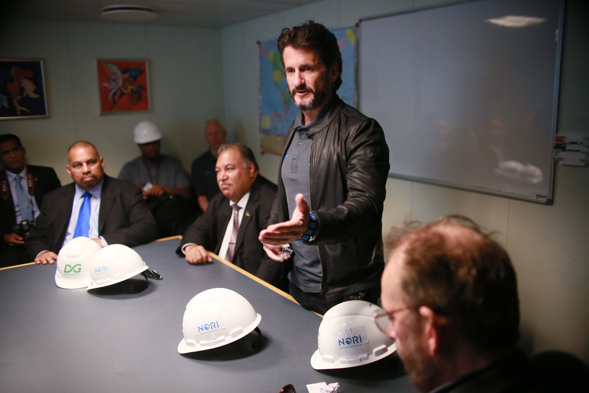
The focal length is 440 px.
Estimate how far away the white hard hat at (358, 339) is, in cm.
131.0
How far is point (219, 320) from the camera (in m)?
1.473
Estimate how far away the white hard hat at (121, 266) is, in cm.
201.4
